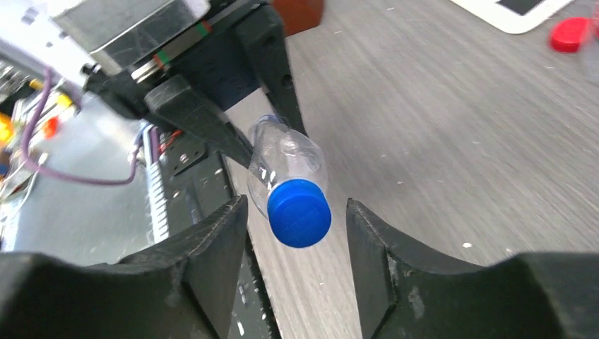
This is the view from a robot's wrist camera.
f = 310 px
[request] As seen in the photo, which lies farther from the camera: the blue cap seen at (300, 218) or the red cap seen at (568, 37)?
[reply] red cap
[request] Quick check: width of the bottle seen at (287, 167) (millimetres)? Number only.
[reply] 46
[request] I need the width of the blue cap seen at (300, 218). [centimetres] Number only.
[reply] 2.8
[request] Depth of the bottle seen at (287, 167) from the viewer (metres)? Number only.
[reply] 0.167
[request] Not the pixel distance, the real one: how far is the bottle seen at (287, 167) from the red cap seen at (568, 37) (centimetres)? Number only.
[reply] 29.0
